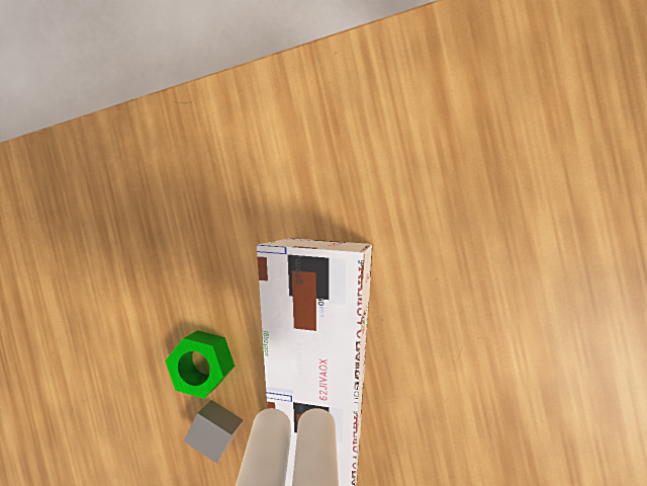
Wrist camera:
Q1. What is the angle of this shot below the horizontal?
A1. 78°

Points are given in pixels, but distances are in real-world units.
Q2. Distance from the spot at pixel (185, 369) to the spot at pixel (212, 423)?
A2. 4 cm

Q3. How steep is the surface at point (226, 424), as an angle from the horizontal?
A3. 89°

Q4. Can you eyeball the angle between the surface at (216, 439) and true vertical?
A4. 90°

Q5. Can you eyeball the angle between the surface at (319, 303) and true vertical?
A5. 73°

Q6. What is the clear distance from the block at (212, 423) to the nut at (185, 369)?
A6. 1 cm

